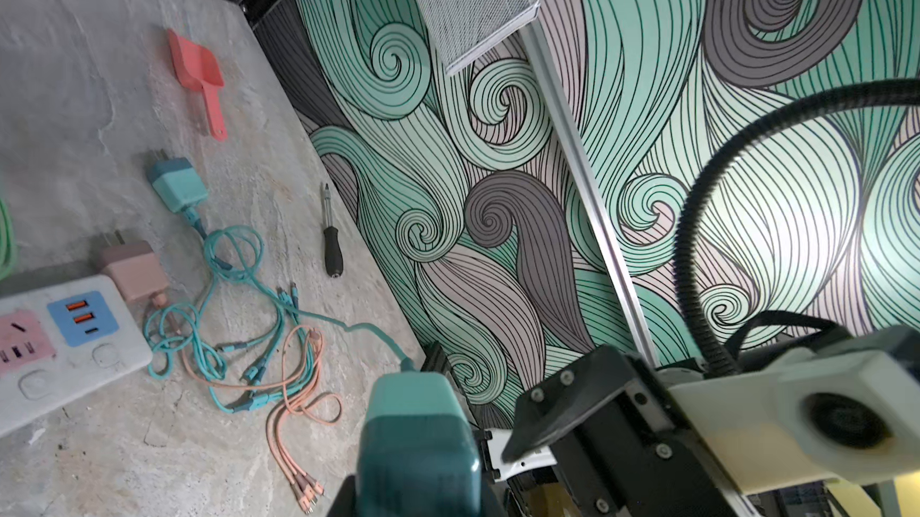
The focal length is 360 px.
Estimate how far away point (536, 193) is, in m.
0.668
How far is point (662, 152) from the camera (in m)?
0.587
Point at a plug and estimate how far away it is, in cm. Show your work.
Pixel: (419, 458)
Edges: (355, 484), (481, 484)
Apparent size = 481 - 355 = 126 px
Actual size: about 2.7 cm
Distance = focal length * actual size / apparent size = 360 * 2.7 / 126 = 7.7 cm
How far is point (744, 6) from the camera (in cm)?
49.5
